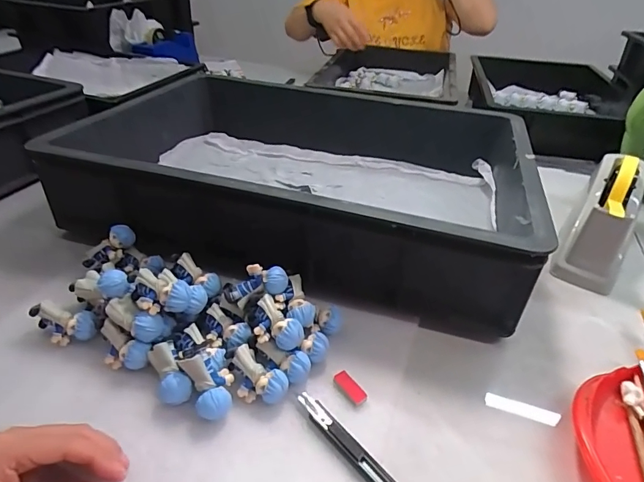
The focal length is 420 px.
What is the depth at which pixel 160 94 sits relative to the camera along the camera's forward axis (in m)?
0.695

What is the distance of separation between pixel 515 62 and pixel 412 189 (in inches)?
26.20

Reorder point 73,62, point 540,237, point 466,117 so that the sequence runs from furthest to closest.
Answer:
point 73,62
point 466,117
point 540,237

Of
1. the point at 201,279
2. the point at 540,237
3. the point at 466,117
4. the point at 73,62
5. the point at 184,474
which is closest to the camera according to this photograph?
the point at 184,474

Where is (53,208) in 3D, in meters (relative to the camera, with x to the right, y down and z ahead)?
(-0.342, -0.042, 0.532)

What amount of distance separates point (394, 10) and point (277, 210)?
3.249 feet

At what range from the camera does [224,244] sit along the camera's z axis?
47.9 centimetres

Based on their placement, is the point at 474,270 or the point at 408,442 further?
the point at 474,270

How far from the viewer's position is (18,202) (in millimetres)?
604

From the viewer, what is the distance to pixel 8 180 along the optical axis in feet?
2.011

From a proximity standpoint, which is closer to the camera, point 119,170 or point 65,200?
point 119,170

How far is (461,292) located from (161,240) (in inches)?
13.55

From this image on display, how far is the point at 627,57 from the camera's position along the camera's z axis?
1040 millimetres

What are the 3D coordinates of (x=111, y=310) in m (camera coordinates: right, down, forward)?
(-0.196, 0.065, 0.390)

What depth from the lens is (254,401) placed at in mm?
366

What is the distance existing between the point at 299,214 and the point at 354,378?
16.7 centimetres

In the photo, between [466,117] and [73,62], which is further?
[73,62]

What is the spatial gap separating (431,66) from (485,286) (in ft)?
2.992

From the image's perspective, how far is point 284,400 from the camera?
366 mm

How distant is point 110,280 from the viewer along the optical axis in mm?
392

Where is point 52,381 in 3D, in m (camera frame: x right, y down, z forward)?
(-0.245, 0.127, 0.379)

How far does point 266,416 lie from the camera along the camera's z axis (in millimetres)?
358

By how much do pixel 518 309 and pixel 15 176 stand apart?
0.696 m
